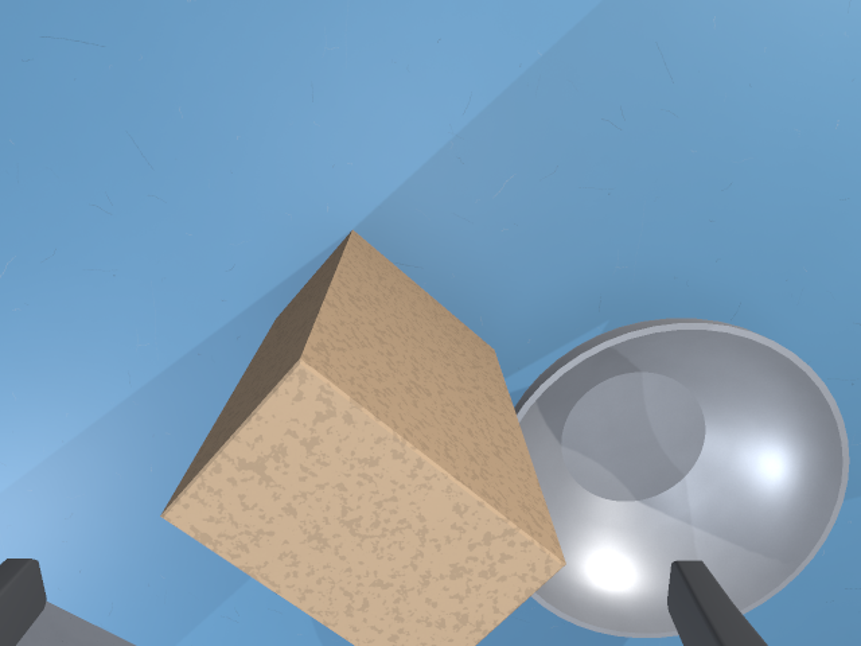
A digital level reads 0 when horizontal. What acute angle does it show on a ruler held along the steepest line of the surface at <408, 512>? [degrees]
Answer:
0
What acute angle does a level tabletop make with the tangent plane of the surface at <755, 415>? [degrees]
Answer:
40
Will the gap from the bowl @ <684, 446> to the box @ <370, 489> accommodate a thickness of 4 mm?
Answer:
yep
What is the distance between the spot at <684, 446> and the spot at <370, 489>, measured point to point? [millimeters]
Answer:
244
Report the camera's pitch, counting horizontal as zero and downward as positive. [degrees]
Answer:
71
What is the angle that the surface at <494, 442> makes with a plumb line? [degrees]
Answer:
0
